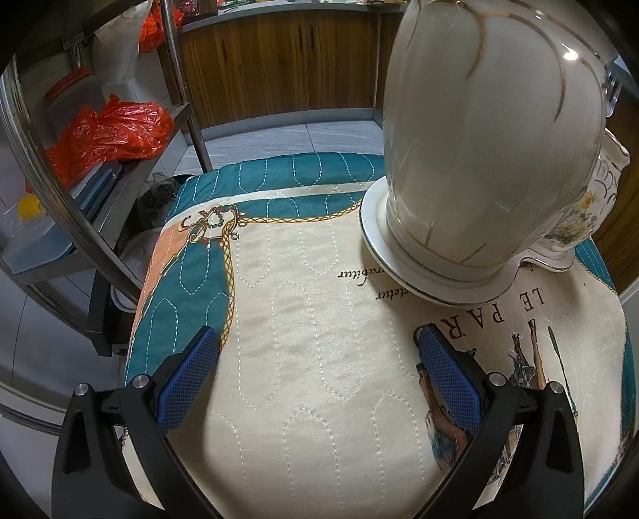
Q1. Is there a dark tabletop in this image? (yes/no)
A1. no

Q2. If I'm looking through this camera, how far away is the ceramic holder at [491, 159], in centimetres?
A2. 5.0 centimeters

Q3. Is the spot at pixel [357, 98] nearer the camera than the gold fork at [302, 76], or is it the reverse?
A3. no gold fork in view

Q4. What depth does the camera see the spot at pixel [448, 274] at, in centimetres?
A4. 10.3 centimeters

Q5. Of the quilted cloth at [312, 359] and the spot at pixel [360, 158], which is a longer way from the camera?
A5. the spot at pixel [360, 158]

